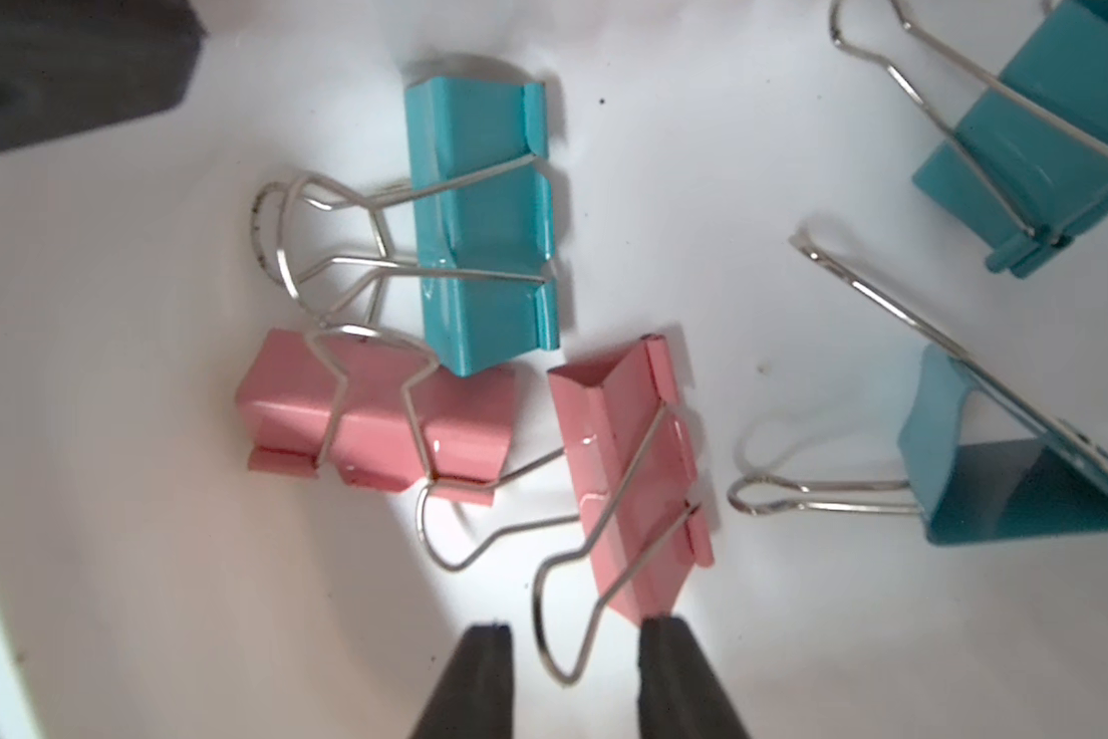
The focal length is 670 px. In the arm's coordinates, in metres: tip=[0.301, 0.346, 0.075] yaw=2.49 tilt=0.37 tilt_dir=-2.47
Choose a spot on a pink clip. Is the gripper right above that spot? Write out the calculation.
Pink clip: at (629, 469)
Spot straight below the gripper: (545, 498)
Gap right in the picture ≈ 0.017 m
Gap up in the picture ≈ 0.011 m
Picture right, in the arm's axes = (cos(yaw), sin(yaw)) = (cos(2.49), sin(2.49)) = (-0.795, 0.606)
Picture up, in the arm's axes = (-sin(yaw), cos(yaw)) = (-0.606, -0.795)
Move = gap right × picture right + gap up × picture up = 0.017 × (-0.795, 0.606) + 0.011 × (-0.606, -0.795) = (-0.020, 0.002) m
Target = tip + move = (0.301, 0.346) + (-0.020, 0.002) = (0.281, 0.348) m
Length of the move = √((-0.020)² + 0.002²) = 0.02010 m
Lined up (within 0.02 m)? 0.02010 ≥ 0.02, so no
